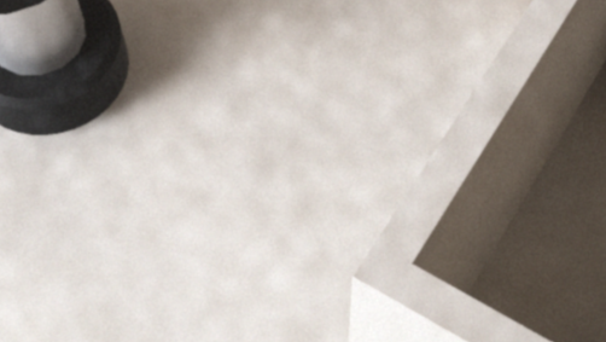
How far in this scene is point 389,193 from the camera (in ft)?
1.889

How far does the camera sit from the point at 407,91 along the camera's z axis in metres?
0.605

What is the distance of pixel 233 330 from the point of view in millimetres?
543

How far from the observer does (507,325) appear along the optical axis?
0.310 m

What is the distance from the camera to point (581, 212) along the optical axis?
1.856ft

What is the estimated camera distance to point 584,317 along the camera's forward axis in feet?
1.768

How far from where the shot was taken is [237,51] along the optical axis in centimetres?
61.9
